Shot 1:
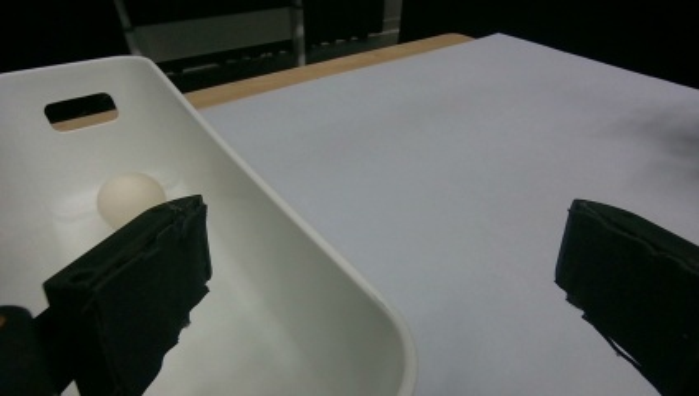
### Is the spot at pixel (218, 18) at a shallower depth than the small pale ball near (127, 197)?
no

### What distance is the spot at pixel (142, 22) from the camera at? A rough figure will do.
around 1.43 m

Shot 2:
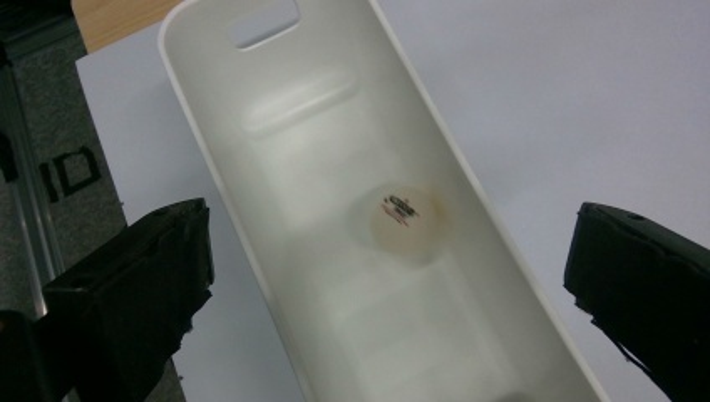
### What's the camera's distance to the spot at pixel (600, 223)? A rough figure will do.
around 0.08 m

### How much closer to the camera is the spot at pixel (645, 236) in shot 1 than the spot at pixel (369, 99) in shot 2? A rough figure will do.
0.18 m

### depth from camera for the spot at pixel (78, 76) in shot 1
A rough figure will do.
around 0.23 m

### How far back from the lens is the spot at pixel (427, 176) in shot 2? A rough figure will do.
around 0.22 m

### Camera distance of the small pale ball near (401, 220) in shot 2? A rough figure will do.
around 0.24 m

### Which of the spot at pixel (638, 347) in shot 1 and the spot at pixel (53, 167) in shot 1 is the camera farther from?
the spot at pixel (53, 167) in shot 1

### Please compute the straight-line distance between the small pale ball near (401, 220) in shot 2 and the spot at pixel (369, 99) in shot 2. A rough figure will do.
around 0.09 m

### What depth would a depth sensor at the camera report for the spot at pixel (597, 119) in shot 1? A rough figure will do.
around 0.41 m

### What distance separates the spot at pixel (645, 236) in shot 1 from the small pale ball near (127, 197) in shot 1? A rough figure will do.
around 0.25 m

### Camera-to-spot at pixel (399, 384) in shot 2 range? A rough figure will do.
around 0.22 m

